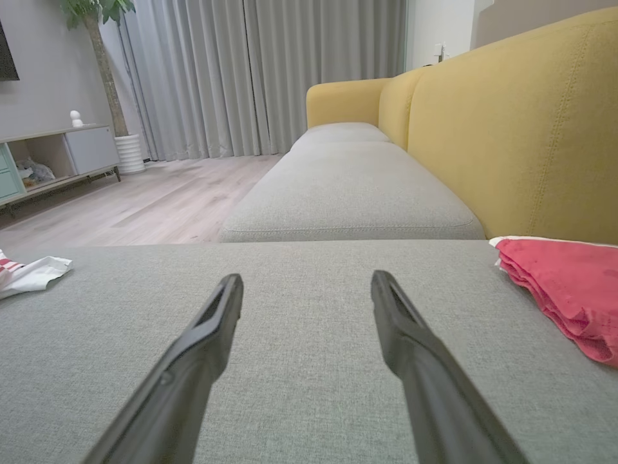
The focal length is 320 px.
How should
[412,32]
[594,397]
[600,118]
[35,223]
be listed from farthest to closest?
1. [412,32]
2. [35,223]
3. [600,118]
4. [594,397]

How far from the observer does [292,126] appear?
11.970 ft

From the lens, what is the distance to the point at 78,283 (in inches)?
15.02

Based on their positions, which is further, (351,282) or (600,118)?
(600,118)

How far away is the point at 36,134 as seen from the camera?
2.061 meters

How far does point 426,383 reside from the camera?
0.235ft

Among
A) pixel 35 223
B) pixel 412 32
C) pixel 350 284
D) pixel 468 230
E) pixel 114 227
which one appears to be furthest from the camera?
pixel 412 32

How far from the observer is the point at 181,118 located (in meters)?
3.699

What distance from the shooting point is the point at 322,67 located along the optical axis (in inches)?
135.02

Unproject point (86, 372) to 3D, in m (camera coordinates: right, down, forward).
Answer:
(-0.180, 0.114, 0.242)

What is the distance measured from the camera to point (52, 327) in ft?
0.979

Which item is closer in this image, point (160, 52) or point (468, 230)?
point (468, 230)

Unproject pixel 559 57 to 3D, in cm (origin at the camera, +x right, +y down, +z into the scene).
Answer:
(38.4, -26.7, 50.0)

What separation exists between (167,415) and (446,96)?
1116 mm

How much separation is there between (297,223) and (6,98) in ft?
9.188

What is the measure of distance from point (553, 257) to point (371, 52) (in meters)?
3.570

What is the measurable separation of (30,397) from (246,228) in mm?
465

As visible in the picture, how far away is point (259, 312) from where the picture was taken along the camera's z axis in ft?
0.971

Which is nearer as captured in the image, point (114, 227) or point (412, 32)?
point (114, 227)

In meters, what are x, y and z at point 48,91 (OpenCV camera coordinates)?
(-2.106, -1.141, 2.555)

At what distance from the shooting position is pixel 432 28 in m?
2.239

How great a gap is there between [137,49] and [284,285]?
13.578ft

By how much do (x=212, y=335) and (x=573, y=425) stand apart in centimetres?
23.5
